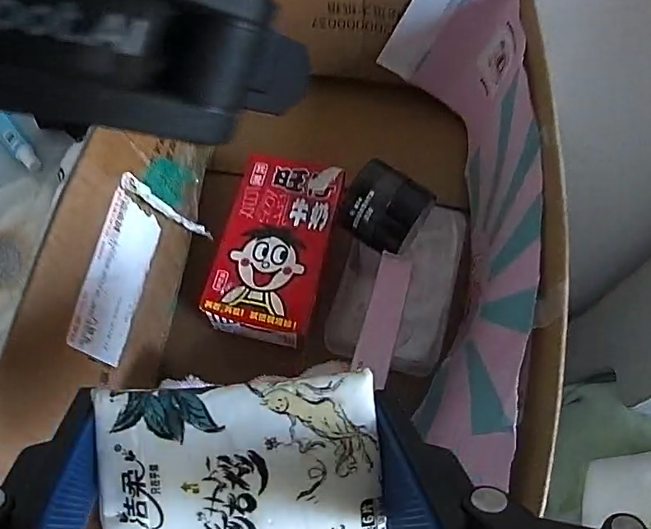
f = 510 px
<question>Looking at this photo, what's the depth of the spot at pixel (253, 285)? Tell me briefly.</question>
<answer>Measured from the camera, the spot at pixel (253, 285) is 21.3 cm away.</answer>
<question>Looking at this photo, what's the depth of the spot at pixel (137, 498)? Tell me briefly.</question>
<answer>Measured from the camera, the spot at pixel (137, 498) is 9.4 cm away.</answer>
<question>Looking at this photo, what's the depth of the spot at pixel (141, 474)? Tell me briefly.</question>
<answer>Measured from the camera, the spot at pixel (141, 474) is 9.6 cm away.</answer>
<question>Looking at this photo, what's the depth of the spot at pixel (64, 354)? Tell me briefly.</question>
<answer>Measured from the camera, the spot at pixel (64, 354) is 16.4 cm away.</answer>
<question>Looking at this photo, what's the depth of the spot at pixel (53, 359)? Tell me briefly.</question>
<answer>Measured from the camera, the spot at pixel (53, 359) is 15.8 cm away.</answer>
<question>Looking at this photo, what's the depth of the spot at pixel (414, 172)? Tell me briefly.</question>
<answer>Measured from the camera, the spot at pixel (414, 172) is 26.6 cm away.</answer>
